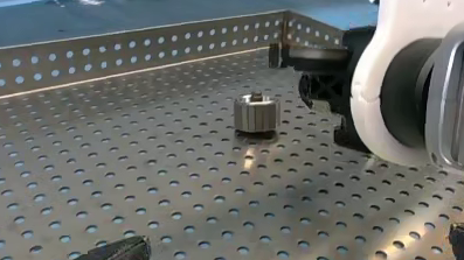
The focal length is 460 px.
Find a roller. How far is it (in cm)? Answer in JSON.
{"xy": [256, 112], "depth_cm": 35.1}
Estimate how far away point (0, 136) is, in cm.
33.9
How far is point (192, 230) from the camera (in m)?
0.272
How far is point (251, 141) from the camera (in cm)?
36.1
